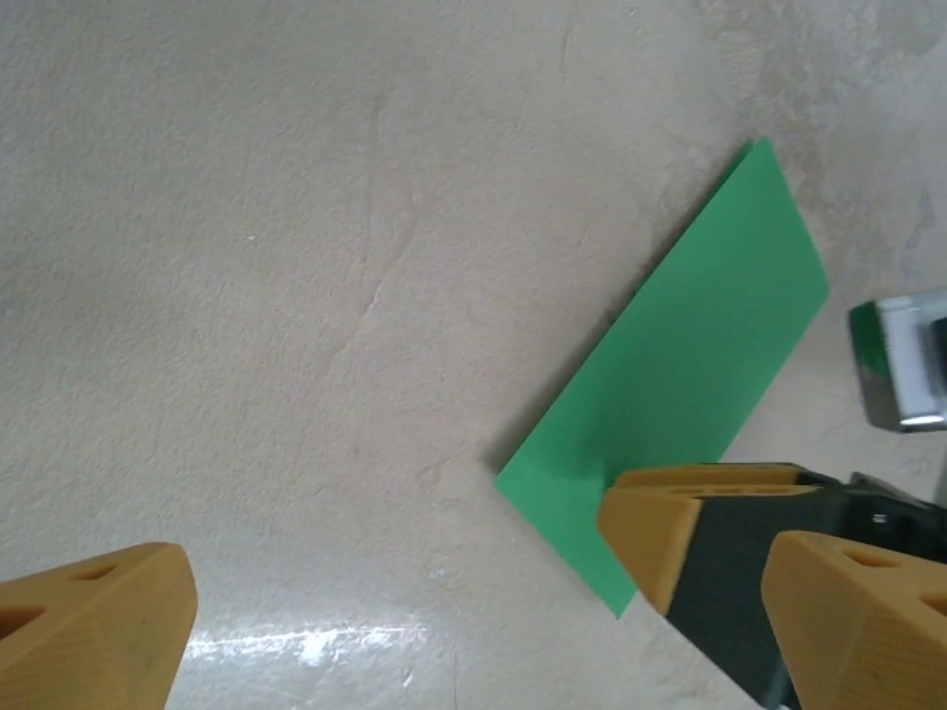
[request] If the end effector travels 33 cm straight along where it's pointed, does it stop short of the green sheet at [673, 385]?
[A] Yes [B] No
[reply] B
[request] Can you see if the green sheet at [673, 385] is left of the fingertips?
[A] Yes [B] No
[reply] B
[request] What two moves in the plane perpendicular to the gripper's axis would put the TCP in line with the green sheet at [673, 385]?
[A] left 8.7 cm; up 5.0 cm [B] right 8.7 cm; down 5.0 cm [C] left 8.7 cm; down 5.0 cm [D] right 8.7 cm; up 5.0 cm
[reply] B
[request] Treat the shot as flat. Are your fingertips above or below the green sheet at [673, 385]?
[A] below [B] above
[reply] A
